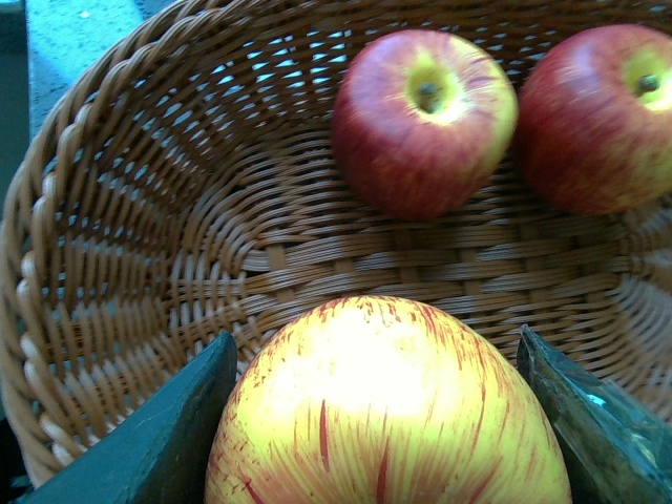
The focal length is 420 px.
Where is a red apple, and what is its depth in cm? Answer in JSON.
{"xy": [593, 133], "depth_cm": 15.2}
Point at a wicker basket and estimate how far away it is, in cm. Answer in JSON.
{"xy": [181, 209], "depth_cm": 19.6}
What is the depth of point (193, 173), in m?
0.194
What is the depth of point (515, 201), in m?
0.211
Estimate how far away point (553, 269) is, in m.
0.208
